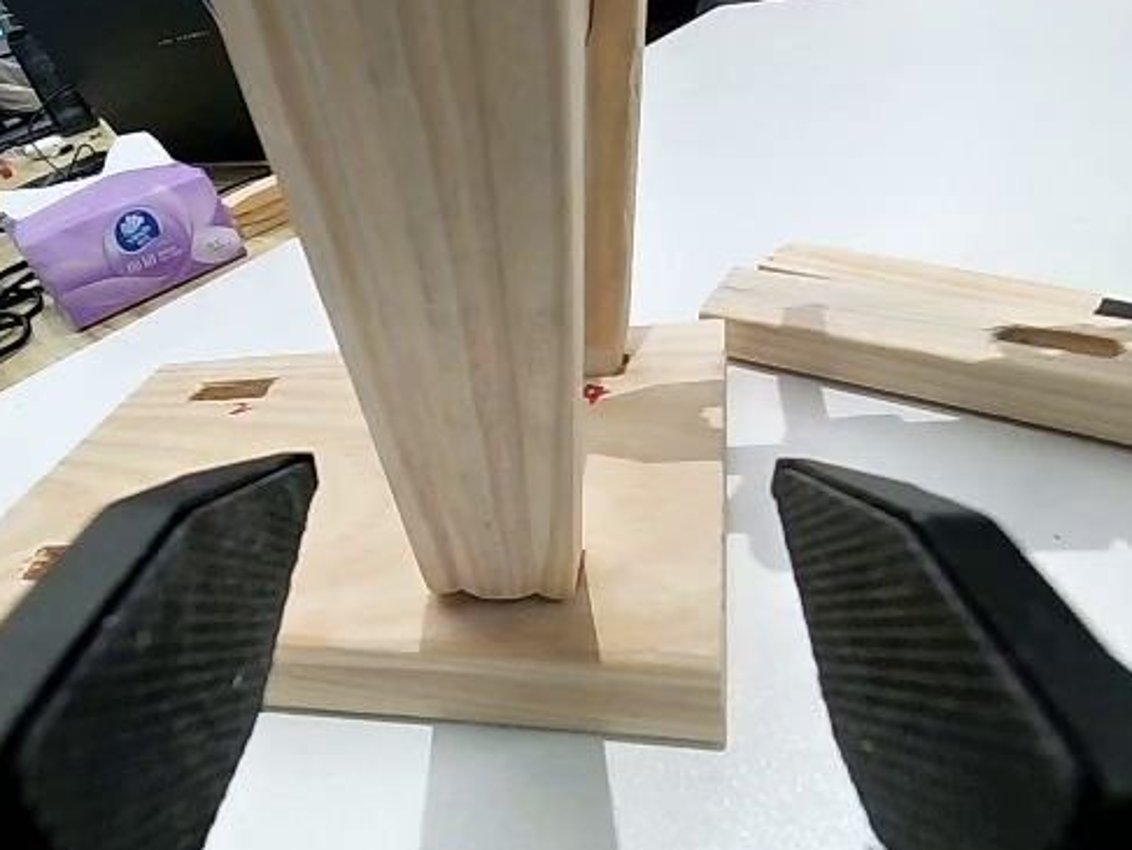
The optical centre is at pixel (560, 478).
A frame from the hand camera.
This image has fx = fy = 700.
[request] Using the camera axes x right, y down, z forward, what are the x, y, z coordinates of the wooden bar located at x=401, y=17 in cm?
[reply] (-1.4, -4.2, 6.7)
